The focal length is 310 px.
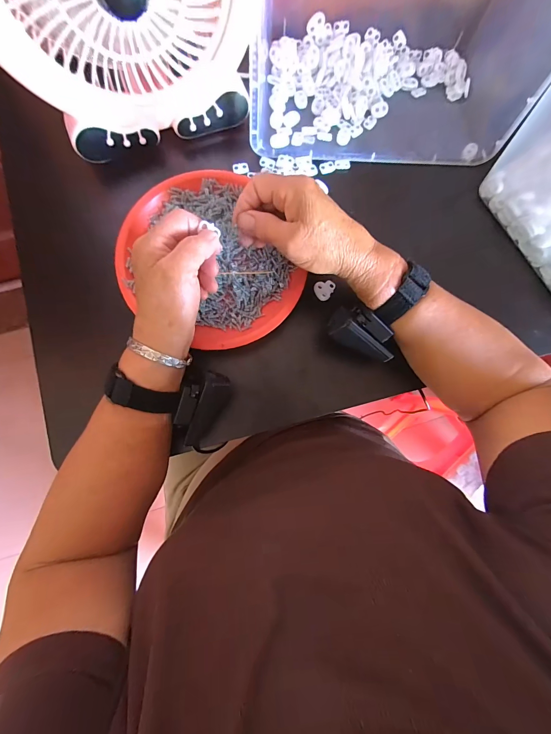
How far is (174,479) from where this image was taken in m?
0.477

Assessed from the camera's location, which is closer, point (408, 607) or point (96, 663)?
point (408, 607)

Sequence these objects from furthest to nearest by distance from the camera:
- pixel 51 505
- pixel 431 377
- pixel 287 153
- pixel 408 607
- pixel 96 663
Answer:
pixel 287 153 > pixel 431 377 > pixel 51 505 > pixel 96 663 > pixel 408 607

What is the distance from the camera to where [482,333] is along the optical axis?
0.286 meters

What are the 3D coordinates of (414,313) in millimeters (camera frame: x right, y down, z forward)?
(128, -49, 286)

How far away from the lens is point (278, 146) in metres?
0.371

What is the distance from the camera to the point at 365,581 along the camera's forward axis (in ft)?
0.607

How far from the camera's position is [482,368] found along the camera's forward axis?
28.5cm

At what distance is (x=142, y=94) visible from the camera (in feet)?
1.057

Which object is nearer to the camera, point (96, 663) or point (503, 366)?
point (96, 663)

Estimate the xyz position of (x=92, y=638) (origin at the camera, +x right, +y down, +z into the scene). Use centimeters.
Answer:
(-12.0, 17.9, 20.6)

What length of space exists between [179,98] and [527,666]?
50.8cm

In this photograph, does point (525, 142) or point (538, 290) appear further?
point (538, 290)

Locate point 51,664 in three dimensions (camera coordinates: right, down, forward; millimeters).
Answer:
(-132, 176, 184)

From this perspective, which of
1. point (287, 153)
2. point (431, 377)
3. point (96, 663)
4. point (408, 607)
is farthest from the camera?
point (287, 153)

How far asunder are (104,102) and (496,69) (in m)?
0.444

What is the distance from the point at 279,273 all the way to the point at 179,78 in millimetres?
225

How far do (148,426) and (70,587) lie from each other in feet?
0.410

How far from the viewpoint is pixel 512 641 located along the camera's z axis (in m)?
0.142

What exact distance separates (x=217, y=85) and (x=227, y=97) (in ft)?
0.048

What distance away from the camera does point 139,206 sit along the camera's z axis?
1.095 feet

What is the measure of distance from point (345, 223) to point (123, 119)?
268 millimetres

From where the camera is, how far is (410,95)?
1.312 ft
